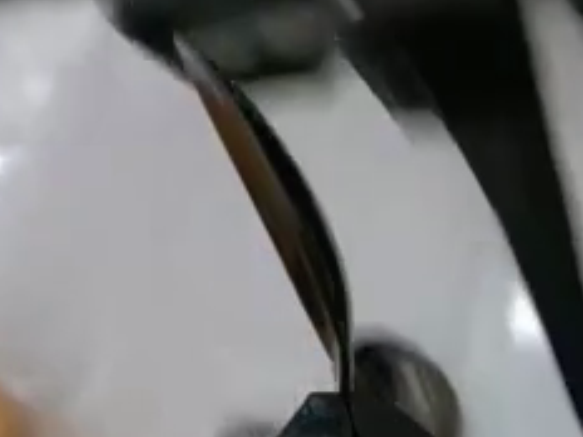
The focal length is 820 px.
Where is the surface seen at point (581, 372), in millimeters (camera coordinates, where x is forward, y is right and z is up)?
(131, 47, -25)

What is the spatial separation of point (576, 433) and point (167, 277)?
0.198 metres

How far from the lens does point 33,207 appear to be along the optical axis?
45.3cm

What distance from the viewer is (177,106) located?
0.456 metres

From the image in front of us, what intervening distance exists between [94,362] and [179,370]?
0.047 m

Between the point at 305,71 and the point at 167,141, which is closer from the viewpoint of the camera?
the point at 305,71

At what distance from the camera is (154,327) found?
373 mm

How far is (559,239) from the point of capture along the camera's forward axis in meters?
0.132

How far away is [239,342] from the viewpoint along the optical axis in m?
0.350

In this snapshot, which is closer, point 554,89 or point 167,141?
point 554,89

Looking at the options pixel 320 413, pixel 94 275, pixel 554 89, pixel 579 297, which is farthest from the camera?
pixel 94 275

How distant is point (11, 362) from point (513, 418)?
9.51 inches

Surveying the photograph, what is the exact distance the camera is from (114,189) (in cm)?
43.6

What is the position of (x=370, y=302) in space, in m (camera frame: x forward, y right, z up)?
(0.337, 0.032, -0.035)

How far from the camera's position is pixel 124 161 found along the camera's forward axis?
1.463 feet

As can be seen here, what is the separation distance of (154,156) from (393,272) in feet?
0.531

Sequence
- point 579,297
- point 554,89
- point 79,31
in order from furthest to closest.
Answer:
point 79,31 → point 554,89 → point 579,297

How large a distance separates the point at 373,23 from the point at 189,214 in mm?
281

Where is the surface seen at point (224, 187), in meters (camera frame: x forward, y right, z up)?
(0.408, -0.034, 0.015)

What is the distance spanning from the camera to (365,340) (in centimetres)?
32.0

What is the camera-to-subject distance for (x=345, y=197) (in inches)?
14.77

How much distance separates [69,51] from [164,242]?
0.622ft

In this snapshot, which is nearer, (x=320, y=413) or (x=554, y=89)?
(x=320, y=413)
